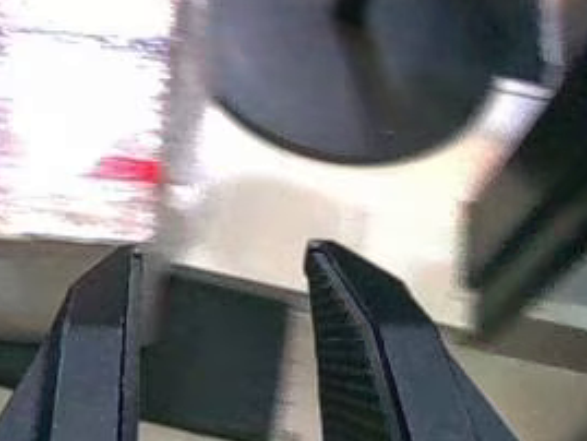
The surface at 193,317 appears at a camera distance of 82 centimetres.
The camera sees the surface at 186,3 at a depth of 67 centimetres.
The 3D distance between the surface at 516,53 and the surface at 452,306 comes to 30 centimetres.
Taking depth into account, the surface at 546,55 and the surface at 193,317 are 46 centimetres apart.
